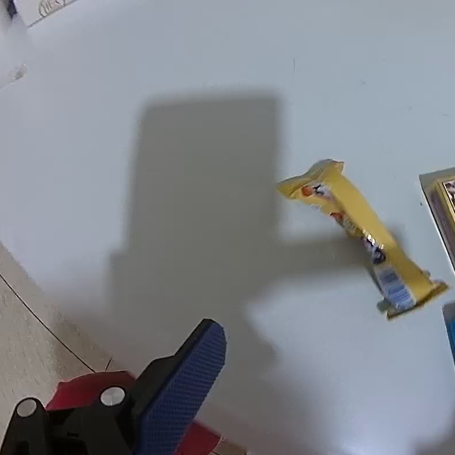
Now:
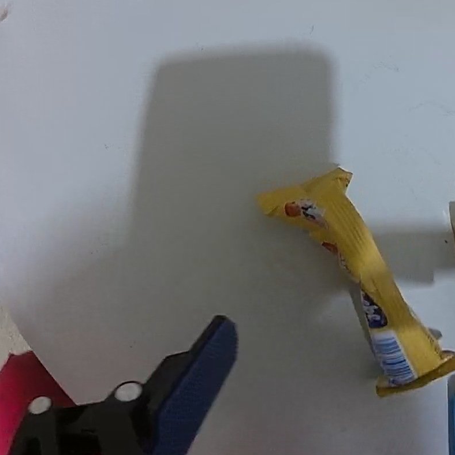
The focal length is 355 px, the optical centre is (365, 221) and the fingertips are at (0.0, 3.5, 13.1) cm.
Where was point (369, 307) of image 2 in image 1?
[371, 250]
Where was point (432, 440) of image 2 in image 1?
[438, 353]
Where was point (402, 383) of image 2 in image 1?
[405, 307]
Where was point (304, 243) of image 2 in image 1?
[317, 214]
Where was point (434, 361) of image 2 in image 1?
[427, 288]
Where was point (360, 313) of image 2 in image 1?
[365, 260]
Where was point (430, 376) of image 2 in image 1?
[426, 299]
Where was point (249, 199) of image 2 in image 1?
[268, 190]
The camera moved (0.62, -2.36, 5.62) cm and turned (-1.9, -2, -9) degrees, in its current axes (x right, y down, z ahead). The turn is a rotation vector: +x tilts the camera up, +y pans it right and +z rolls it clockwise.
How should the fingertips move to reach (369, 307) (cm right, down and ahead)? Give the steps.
Same point in image 1: (371, 250)
Lens distortion: small
Corrected for the turn = (371, 250) rotated by (1.9, 2, 9) degrees = (380, 240)
Shift in y = 240 - 307 = -67 px
Pixels from centre = 240 - 221 = 19 px
Depth = (focal length * move down - pixels from centre * move ahead) / shift = (355 * (-2.36) - 19 * 5.62) / (-67) = (-837.8 - 106.78) / (-67) = -944.58 / (-67) = 14.1 cm
Right of the camera = (x - centre x) * depth / focal length = (369 - 365) * 14.1 / 355 = 0.2 cm
Down from the camera = (y - centre y) * depth / focal length = (307 - 221) * 14.1 / 355 = 3.4 cm
Offset = (right, down, depth) - fingertips = (0.2, 3.4, 14.1) - (0.0, 3.5, 13.1) = (0.2, -0.1, 1.0) cm
Between the fingers? maybe
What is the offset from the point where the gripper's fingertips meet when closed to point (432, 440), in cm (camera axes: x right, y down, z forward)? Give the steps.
Same point in image 1: (438, 353)
Lens distortion: too large to triangulate
Depth by eye ~ 15.1 cm
Right of the camera ~ 3.3 cm
Down from the camera ~ 11.0 cm
Offset = (right, down, depth) - fingertips = (3.3, 11.0, 15.1) - (0.0, 3.5, 13.1) = (3.3, 7.5, 2.0) cm
Between the fingers? no
